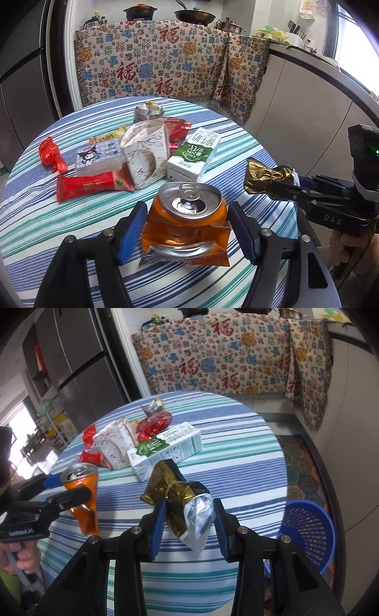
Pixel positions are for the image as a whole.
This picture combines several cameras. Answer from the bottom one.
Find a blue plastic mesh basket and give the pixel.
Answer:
(307, 533)

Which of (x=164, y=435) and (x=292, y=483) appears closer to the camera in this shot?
(x=164, y=435)

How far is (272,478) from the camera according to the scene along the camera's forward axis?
179 millimetres

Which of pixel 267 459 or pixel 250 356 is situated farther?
pixel 250 356

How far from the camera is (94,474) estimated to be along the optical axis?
0.141m

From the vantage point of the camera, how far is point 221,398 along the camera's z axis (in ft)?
1.251

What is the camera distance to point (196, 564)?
12.8 cm

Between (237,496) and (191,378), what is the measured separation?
33.59 inches

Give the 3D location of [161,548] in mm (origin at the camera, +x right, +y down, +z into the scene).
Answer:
(-30, 97, 147)

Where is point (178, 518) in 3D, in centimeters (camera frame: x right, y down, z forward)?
(-0.8, 3.9, 10.2)

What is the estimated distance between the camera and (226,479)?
19.7 cm

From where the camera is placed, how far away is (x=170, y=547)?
0.147 m

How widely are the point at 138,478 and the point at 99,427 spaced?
34.8 cm

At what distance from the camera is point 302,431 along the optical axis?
0.796 m

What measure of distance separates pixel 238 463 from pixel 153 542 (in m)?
0.176

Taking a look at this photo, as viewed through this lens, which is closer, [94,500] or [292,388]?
[94,500]

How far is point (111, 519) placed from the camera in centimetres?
18.5

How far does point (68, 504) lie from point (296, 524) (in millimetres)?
594
